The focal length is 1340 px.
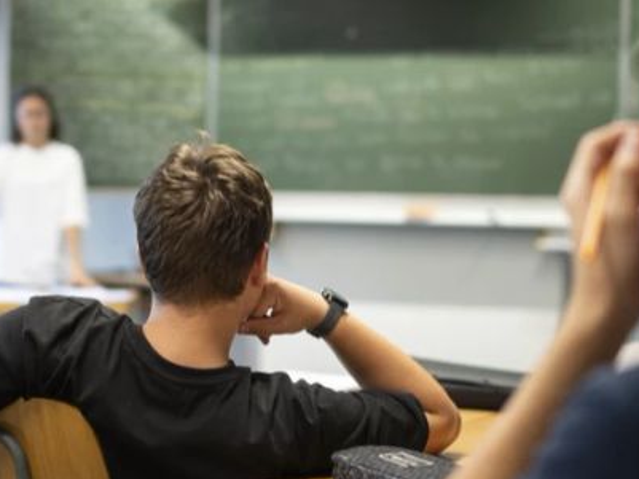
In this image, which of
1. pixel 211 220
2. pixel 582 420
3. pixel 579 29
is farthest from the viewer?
pixel 579 29

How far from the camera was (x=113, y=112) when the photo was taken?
7.01 metres

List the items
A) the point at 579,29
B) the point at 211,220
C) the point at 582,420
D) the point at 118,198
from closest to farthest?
the point at 582,420 → the point at 211,220 → the point at 579,29 → the point at 118,198

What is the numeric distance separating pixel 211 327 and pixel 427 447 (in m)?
0.40

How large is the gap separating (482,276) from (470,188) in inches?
16.6

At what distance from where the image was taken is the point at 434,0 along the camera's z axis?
20.7ft

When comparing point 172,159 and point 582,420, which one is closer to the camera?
point 582,420

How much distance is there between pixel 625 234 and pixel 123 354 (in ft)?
3.16

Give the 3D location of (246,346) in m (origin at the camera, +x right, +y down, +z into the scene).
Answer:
(-0.36, 0.53, 6.62)

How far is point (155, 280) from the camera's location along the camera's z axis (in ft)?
6.15

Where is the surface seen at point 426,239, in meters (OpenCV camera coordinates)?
(0.51, 0.00, 6.50)

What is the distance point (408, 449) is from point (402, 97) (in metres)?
4.71

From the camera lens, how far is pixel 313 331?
6.90 feet

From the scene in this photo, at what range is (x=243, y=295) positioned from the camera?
6.23 feet

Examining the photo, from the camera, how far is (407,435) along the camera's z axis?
1.91m

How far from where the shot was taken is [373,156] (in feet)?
21.3

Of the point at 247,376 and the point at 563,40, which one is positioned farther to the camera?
the point at 563,40

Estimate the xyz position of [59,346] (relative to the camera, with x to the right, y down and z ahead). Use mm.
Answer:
(-355, 145, 1815)

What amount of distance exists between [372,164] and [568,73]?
3.36ft

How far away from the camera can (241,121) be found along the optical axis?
6783 mm

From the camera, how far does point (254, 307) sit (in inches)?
77.9

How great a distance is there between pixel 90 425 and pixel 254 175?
0.42m
